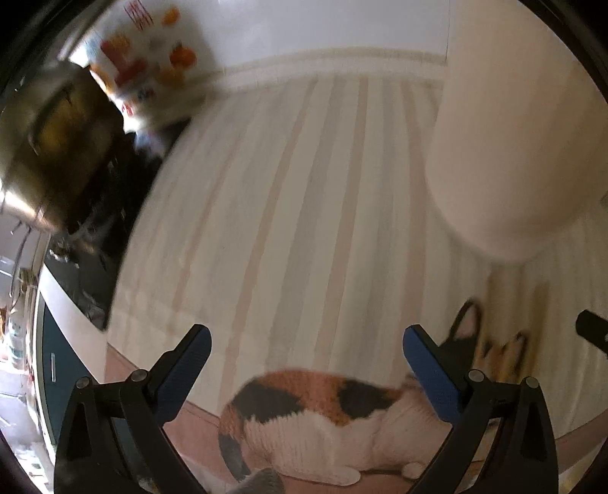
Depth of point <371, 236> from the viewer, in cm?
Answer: Roughly 20.0 centimetres
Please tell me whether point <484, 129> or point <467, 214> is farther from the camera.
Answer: Point <467, 214>
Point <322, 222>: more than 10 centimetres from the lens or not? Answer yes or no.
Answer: Yes
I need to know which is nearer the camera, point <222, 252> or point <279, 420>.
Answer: Point <279, 420>
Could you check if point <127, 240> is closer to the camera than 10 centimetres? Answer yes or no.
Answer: No
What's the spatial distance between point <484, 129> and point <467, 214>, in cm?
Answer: Roughly 7.6 centimetres
